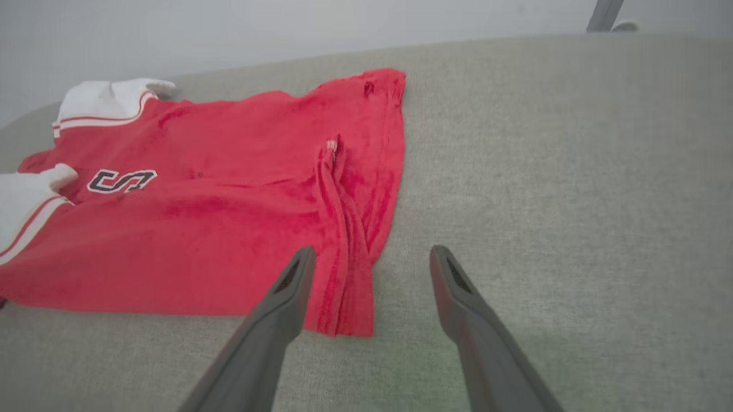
From where this photo was taken, how far away is point x=228, y=210? Tell me briefly.
21.3 centimeters, roughly.
Is the camera closer to the pale wall seen at x=287, y=28 than to point x=569, y=143? True or false?
false
Between the pale wall seen at x=287, y=28 and the garment seen at x=229, y=229, what's the distance? Tell me briefly.
Best guess: 40.5 centimeters.
Using depth, how far is point x=666, y=72 from point x=77, y=248? Tell me briefly.
Around 51.2 centimeters.
What's the distance from my viewpoint to the garment seen at x=229, y=229? Tell me briefly.
Around 20.6 centimeters.
Range to point x=666, y=72? Tell me briefly.
23.2 centimeters.
What's the depth of point x=324, y=319 in this frame? Tell me briefly.
Point x=324, y=319 sits about 16.3 centimeters away.
